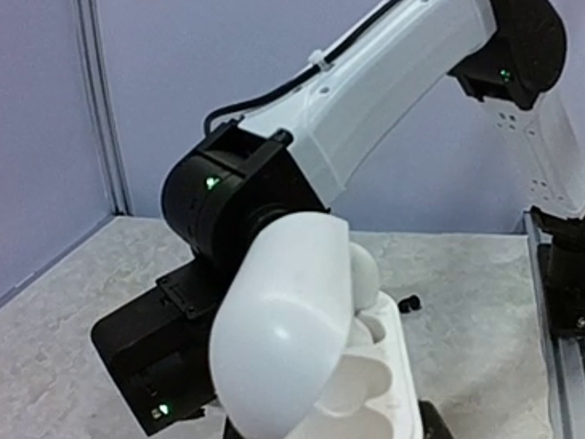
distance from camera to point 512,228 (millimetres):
822
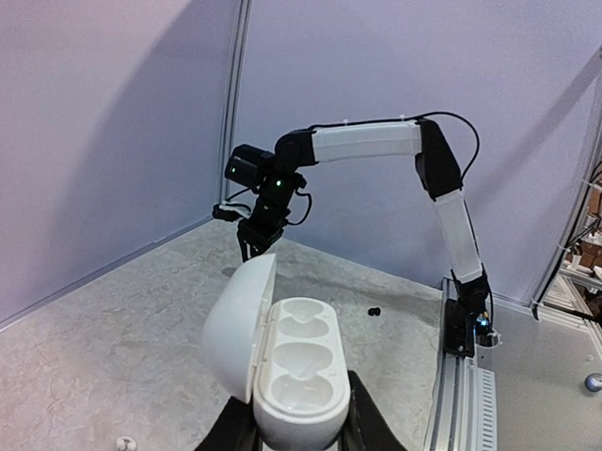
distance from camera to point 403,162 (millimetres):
784
